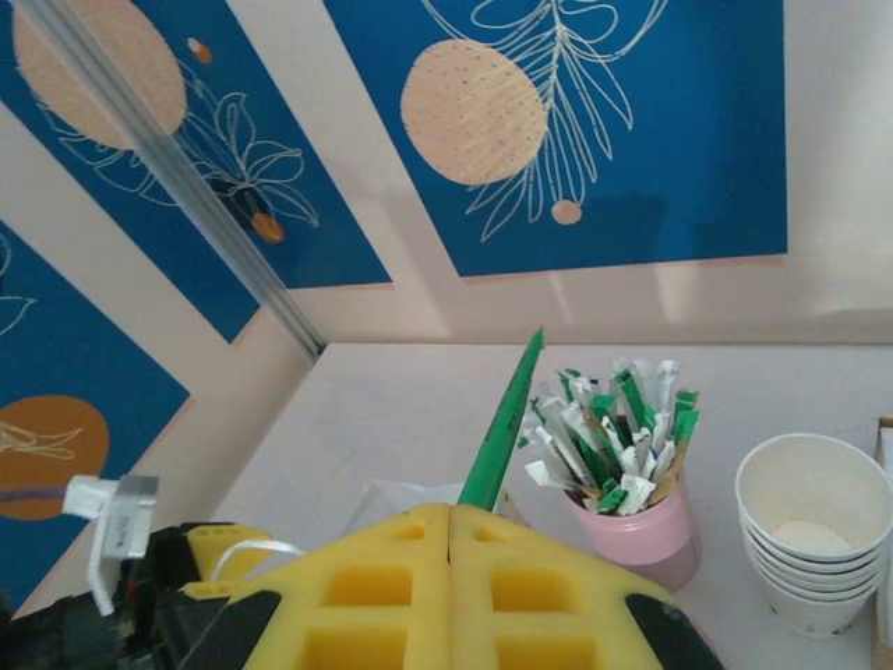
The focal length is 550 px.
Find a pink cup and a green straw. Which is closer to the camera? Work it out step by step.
Pink cup: at (656, 543), depth ≈ 45.9 cm
Green straw: at (482, 487), depth ≈ 11.9 cm
Depths: 11.9 < 45.9
Answer: green straw
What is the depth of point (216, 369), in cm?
93.3
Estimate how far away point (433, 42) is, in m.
0.567
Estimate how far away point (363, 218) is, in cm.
80.0
